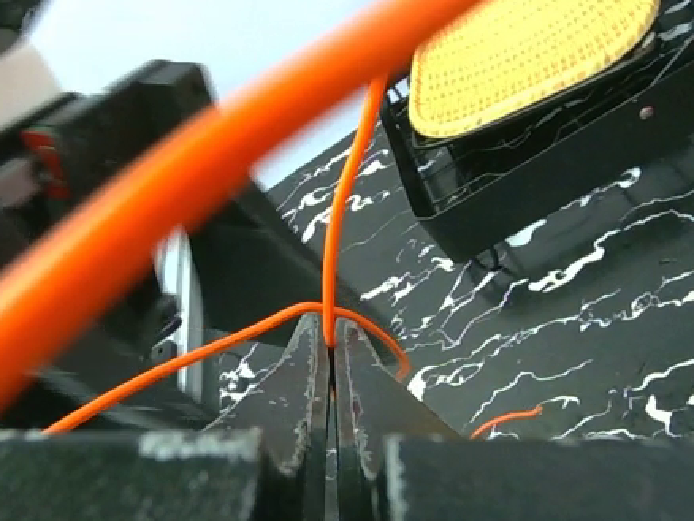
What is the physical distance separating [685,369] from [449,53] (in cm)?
34.1

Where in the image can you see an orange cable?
(330, 255)

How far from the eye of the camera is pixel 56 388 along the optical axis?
0.145 metres

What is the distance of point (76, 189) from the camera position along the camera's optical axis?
166 millimetres

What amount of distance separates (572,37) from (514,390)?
0.889ft

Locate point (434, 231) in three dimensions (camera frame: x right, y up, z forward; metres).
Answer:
(0.058, 0.019, 0.411)

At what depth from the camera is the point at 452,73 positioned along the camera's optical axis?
53.1 centimetres

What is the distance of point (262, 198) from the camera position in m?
0.208

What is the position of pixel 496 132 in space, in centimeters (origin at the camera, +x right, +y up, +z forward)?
(12.4, 10.6, 51.2)

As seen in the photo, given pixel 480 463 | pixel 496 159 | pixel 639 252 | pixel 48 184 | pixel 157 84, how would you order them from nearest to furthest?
pixel 480 463 → pixel 48 184 → pixel 157 84 → pixel 639 252 → pixel 496 159

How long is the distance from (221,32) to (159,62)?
0.457 m

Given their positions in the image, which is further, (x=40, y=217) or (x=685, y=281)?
(x=685, y=281)

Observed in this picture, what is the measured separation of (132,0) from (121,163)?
48.4 cm

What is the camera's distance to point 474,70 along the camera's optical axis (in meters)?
0.516

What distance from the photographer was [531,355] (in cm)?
38.7

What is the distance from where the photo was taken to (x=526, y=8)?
528mm

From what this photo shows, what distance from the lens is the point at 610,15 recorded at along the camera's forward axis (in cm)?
44.4

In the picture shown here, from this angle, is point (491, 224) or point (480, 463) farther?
point (491, 224)
